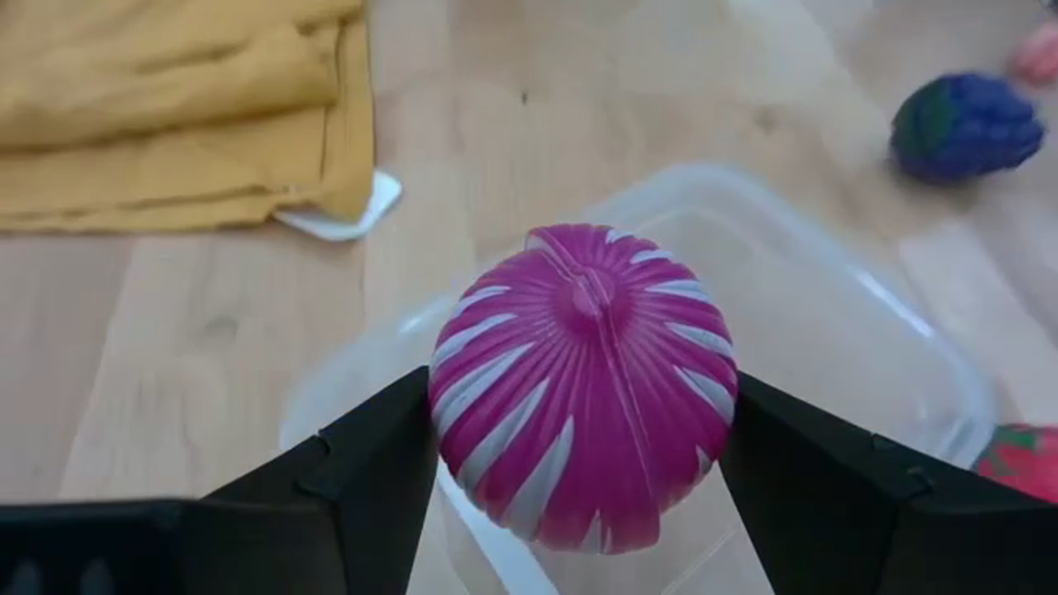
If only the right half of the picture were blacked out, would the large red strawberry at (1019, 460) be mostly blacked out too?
yes

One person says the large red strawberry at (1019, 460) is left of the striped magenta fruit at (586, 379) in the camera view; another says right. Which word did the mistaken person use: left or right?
left

